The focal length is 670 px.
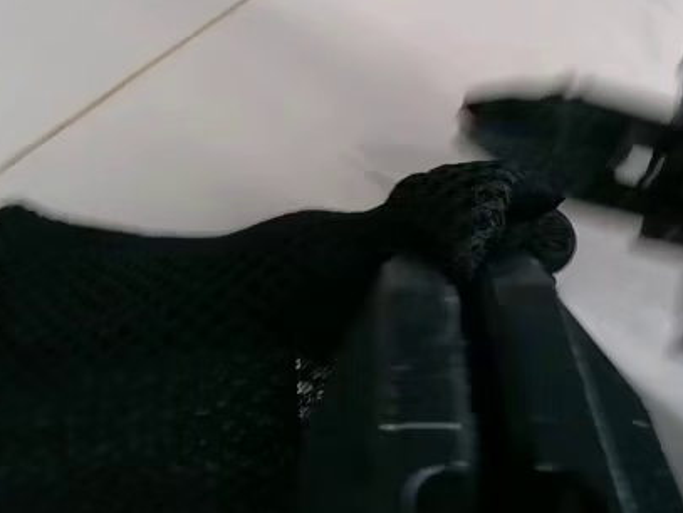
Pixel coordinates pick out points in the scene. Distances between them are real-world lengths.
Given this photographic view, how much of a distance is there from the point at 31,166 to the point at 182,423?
0.14 meters

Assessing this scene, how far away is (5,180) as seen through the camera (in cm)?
20.8

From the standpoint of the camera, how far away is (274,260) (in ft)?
0.36

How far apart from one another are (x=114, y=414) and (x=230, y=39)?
0.21 metres

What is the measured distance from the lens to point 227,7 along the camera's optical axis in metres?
0.29

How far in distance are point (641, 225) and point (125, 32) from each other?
0.666 ft

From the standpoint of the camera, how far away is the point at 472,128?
0.20 m

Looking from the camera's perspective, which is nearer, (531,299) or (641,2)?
(531,299)

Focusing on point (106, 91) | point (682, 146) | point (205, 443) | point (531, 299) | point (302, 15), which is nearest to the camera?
point (531, 299)

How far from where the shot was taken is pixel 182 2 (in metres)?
0.28

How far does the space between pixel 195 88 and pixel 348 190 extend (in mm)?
71

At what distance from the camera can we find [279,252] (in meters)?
0.11

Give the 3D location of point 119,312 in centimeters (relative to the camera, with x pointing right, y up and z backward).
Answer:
(-3.9, -1.0, -12.1)

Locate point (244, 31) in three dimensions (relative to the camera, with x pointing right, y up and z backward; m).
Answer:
(-0.042, 0.098, -0.286)

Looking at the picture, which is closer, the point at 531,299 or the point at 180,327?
the point at 531,299

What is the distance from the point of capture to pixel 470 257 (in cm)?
8.0

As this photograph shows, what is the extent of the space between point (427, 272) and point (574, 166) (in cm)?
13.4

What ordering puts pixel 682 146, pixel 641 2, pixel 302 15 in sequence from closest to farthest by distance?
pixel 682 146 → pixel 302 15 → pixel 641 2

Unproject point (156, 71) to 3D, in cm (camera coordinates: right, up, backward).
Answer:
(-7.0, 7.1, -25.5)

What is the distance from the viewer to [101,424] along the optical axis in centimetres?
11.2

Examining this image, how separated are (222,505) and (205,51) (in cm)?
21.3

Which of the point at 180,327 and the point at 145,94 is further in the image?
the point at 145,94

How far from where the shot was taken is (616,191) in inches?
7.62
